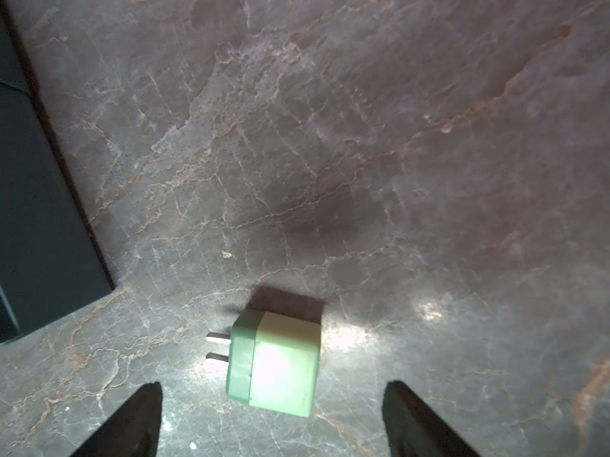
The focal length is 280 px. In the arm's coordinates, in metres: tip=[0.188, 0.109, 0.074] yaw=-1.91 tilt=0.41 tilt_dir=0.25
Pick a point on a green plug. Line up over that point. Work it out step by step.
Green plug: pixel (274, 343)
Spot straight below the gripper: (290, 343)
Gap right in the picture ≈ -0.008 m
Gap up in the picture ≈ -0.001 m
Picture right, in the arm's axes = (cos(yaw), sin(yaw)) = (cos(-1.91), sin(-1.91)) = (-0.333, -0.943)
Picture up, in the arm's axes = (-sin(yaw), cos(yaw)) = (0.943, -0.333)
Move = gap right · picture right + gap up · picture up = -0.008 · (-0.333, -0.943) + (-0.001) · (0.943, -0.333) = (0.002, 0.008) m
Target = tip + move = (0.188, 0.109) + (0.002, 0.008) = (0.190, 0.117) m
Length of the move = √(0.002² + 0.008²) = 0.008 m
Lined up before the move (within 0.02 m)? 0.008 < 0.02, so yes
